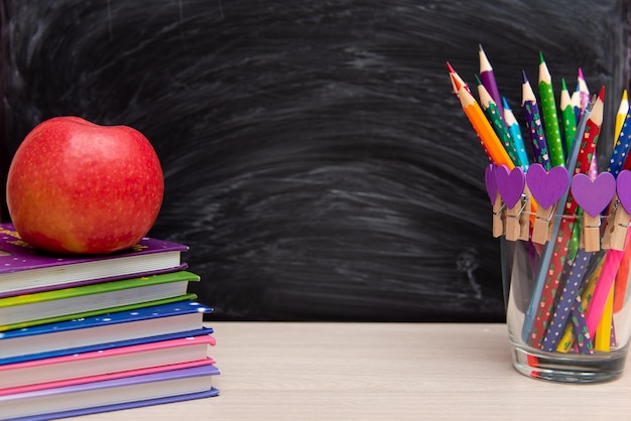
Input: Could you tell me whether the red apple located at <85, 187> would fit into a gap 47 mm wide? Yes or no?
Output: no
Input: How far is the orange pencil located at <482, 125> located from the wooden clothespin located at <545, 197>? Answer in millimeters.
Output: 64
